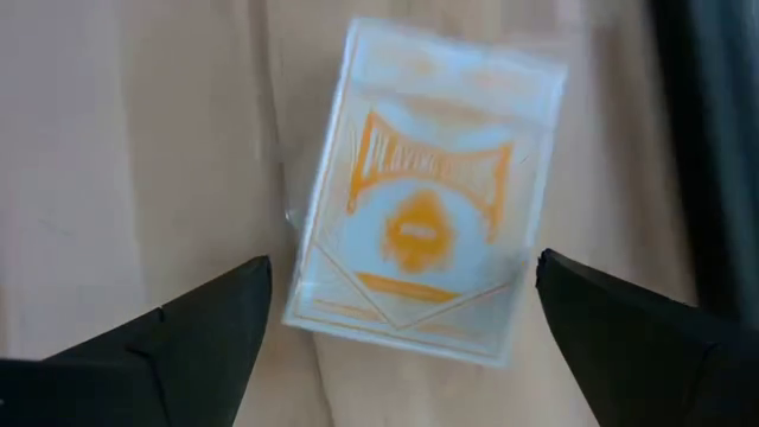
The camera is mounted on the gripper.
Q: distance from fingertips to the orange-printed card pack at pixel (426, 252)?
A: Approximately 8 mm.
